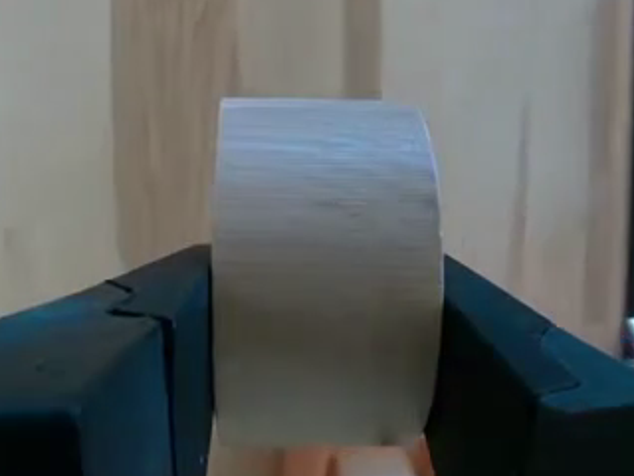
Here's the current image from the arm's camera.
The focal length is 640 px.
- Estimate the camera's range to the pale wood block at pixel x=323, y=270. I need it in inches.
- Maybe 3.3 inches.
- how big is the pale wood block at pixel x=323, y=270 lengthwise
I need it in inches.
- I'd guess 2.0 inches.
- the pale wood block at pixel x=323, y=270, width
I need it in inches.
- Somewhere near 1.2 inches.
